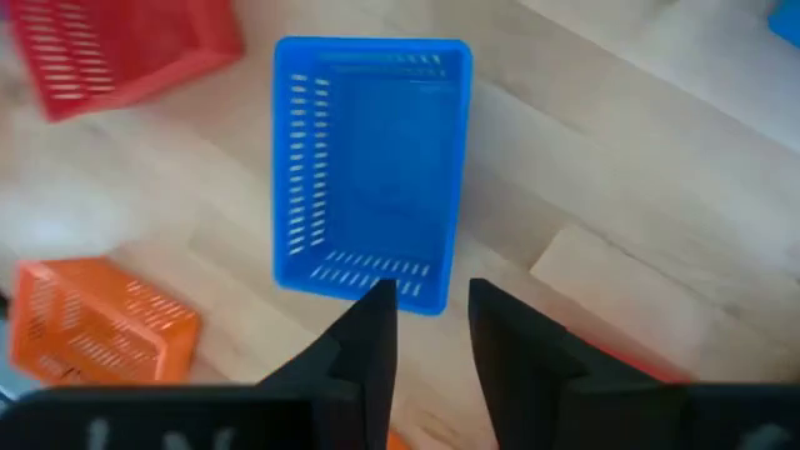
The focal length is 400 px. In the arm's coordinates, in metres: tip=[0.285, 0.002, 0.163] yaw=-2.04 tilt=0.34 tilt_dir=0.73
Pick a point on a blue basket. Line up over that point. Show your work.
Blue basket: at (370, 98)
Where the gripper would land: (494, 193)
Offset right in the picture ≈ -0.087 m
Offset up in the picture ≈ 0.063 m
Picture right, in the arm's axes = (cos(yaw), sin(yaw)) = (cos(-2.04), sin(-2.04)) = (-0.452, -0.892)
Picture up, in the arm's axes = (-sin(yaw), cos(yaw)) = (0.892, -0.452)
Move = offset right × picture right + offset up × picture up = -0.087 × (-0.452, -0.892) + 0.063 × (0.892, -0.452) = (0.096, 0.049) m
New position = tip + move = (0.285, 0.002) + (0.096, 0.049) = (0.381, 0.051) m
Length of the move = √(0.096² + 0.049²) = 0.108 m
Already lined up (within 0.02 m)? 0.108 ≥ 0.02, so no
